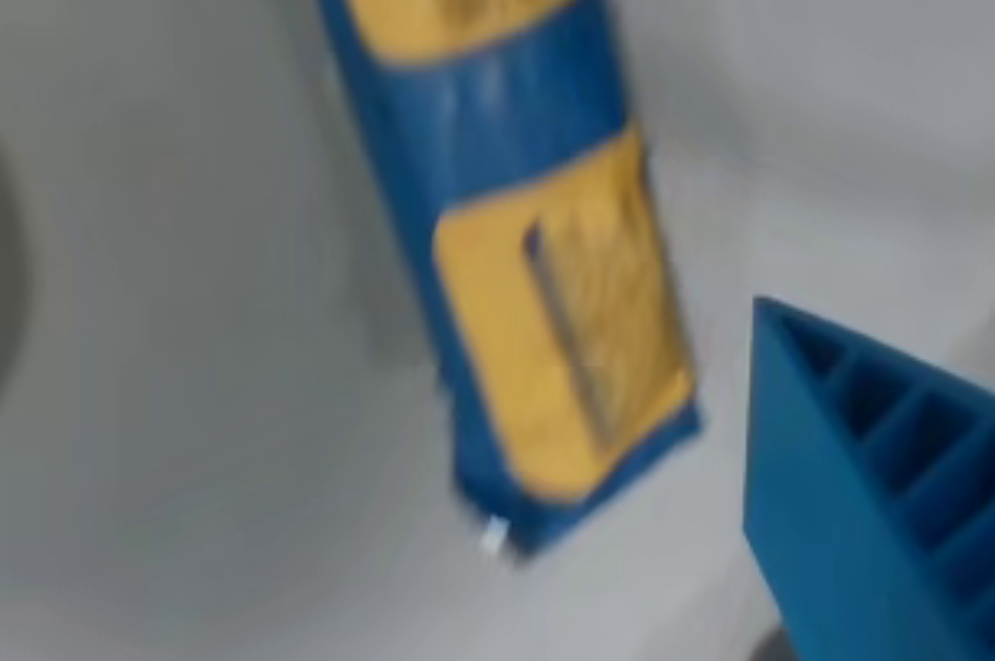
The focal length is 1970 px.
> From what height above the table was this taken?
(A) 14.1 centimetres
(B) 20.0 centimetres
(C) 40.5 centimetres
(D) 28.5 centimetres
(D)
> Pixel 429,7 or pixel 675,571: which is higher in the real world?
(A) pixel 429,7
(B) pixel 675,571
(A)
